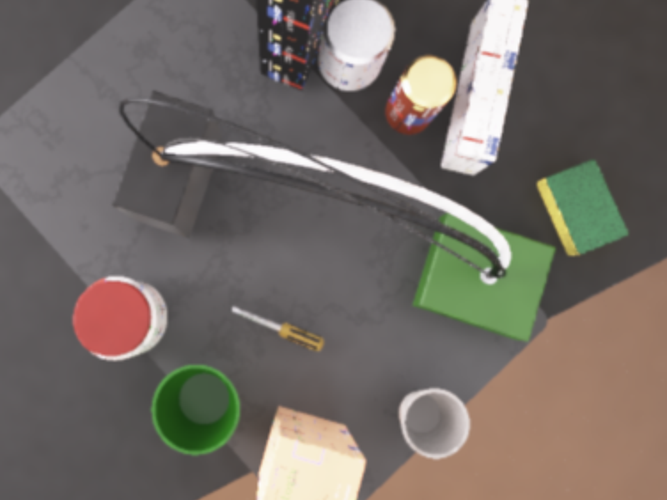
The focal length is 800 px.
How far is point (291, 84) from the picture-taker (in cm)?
91.4

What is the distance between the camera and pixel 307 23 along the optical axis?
708 millimetres

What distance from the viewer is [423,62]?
31.53 inches

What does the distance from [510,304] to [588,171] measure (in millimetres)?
176

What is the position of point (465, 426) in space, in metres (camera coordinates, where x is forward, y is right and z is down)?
(0.832, 0.133, 0.179)

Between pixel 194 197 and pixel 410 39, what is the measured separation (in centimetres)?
32.4

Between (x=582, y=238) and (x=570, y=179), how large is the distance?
6.6 centimetres

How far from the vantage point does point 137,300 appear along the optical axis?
2.589 feet

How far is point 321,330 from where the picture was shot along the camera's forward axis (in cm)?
90.7

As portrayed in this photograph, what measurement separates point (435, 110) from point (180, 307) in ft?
1.169

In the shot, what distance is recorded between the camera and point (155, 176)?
0.760m

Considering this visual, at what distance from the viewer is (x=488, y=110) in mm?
845

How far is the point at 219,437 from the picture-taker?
81.5 cm

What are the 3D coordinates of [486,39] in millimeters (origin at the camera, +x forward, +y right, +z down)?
(851, 162, -223)
